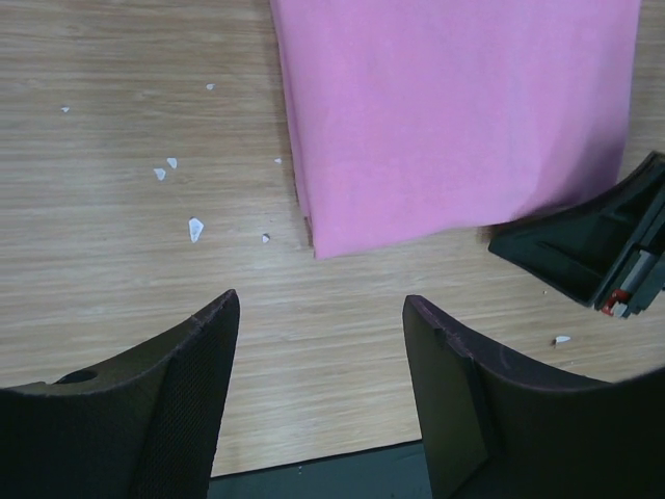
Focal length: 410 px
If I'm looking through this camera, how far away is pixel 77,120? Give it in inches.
Approximately 9.2 inches
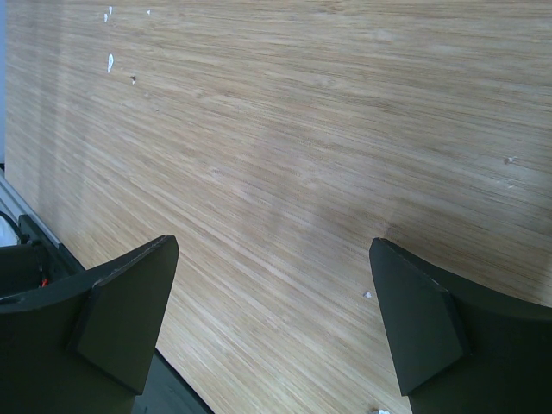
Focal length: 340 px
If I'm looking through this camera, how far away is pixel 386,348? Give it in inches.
Approximately 6.2 inches
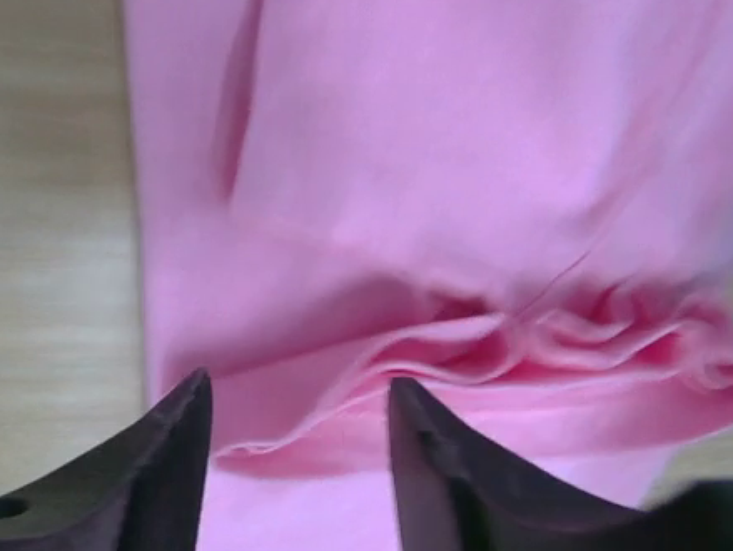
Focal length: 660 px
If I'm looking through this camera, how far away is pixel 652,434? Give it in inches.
Approximately 10.6 inches
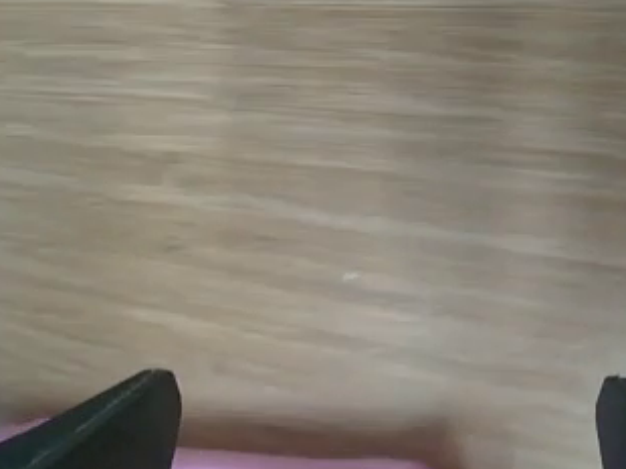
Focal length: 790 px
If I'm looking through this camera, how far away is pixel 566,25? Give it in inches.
Approximately 7.3 inches
